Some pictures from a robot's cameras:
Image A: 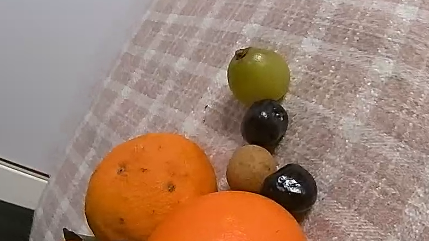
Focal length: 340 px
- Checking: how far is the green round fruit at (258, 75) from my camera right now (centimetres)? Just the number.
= 17.3
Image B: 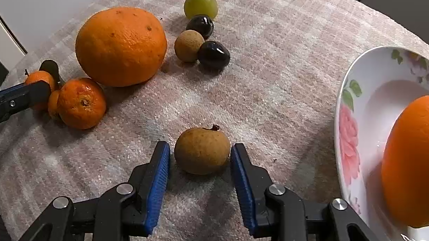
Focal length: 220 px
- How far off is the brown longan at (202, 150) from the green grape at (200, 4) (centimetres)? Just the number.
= 14.4
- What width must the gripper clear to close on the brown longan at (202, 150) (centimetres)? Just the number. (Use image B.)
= 3.1
